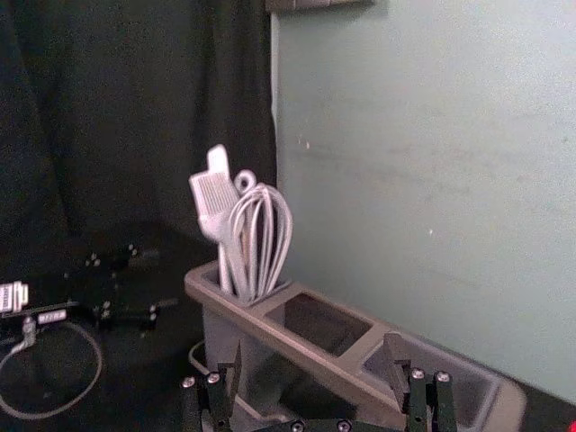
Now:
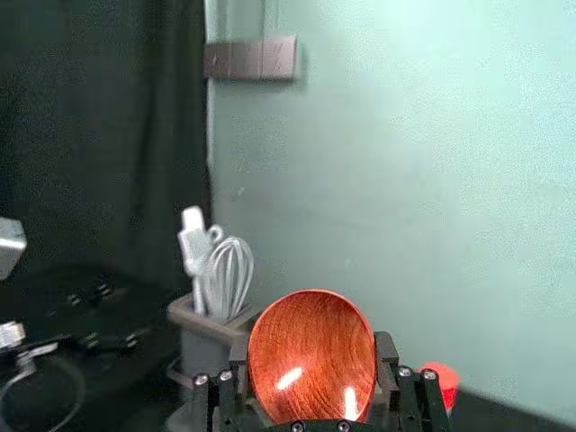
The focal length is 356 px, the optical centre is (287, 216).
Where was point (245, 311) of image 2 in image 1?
[280, 291]
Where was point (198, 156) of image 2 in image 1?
[260, 105]
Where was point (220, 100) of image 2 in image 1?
[284, 38]
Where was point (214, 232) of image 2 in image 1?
[244, 180]
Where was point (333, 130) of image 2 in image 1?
[420, 63]
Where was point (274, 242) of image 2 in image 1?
[343, 204]
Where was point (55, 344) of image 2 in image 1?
[62, 311]
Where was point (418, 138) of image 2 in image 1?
[543, 65]
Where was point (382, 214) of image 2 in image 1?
[482, 171]
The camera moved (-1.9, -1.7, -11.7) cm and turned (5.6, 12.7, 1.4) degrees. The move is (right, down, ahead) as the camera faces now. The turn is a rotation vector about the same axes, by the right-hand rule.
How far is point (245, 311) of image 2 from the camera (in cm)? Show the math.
Match in image 1: (280, 291)
Lens distortion: small
Without the rotation = (280, 291) rotated by (-5.6, -12.7, -1.4) degrees = (200, 332)
Disparity in x = 200 − 245 = -45 px
Pixels from centre = 200 − 287 = -87 px
Depth = (focal length × move right − pixels from centre × move ahead) / disparity = (356 × (-1.9) − (-87) × (-11.7)) / (-45) = (-676.4 − 1017.9) / (-45) = -1694.3 / (-45) = 37.7 cm
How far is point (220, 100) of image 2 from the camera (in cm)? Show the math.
Match in image 1: (284, 38)
Lens distortion: small
Without the rotation = (284, 38) rotated by (-5.6, -12.7, -1.4) degrees = (202, 77)
Disparity in y = 77 − 100 = -23 px
Pixels from centre = 77 − 216 = -139 px
Depth = (focal length × move down − pixels from centre × move ahead) / disparity = (356 × (-1.7) − (-139) × (-11.7)) / (-23) = (-605.2 − 1626.3) / (-23) = -2231.5 / (-23) = 97.0 cm
